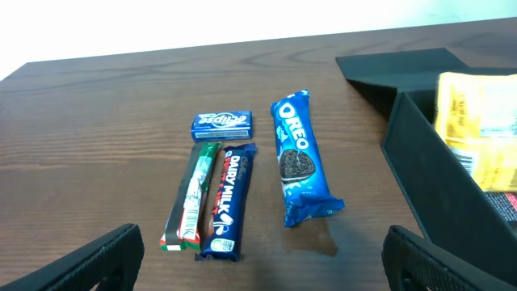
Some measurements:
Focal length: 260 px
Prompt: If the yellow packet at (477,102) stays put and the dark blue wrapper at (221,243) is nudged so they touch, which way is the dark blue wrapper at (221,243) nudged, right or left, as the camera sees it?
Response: right

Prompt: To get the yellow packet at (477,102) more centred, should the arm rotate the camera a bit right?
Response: yes

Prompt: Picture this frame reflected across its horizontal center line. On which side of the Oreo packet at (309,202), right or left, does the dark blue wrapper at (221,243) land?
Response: left

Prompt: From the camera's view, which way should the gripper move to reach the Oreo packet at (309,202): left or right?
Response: right

